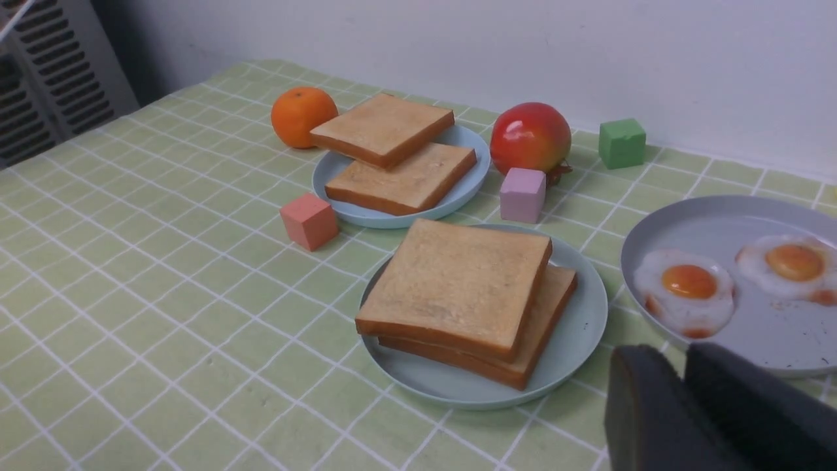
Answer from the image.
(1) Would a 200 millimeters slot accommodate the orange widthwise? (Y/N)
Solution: Y
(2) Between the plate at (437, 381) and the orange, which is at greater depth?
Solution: the orange
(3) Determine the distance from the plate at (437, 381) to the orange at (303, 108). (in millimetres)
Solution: 389 millimeters
